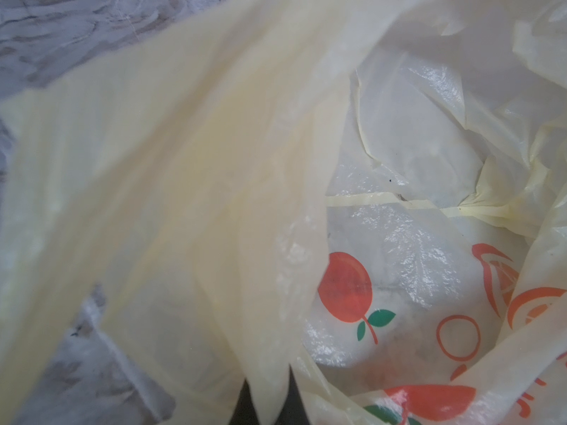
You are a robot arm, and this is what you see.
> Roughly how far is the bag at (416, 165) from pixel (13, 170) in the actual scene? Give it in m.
0.281 metres
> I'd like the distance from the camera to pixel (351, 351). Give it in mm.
149 millimetres
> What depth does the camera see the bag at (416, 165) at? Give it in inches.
8.4 inches
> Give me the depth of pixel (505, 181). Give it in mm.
216 millimetres
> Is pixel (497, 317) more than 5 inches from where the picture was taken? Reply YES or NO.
YES
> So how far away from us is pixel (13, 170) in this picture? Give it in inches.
5.1 inches
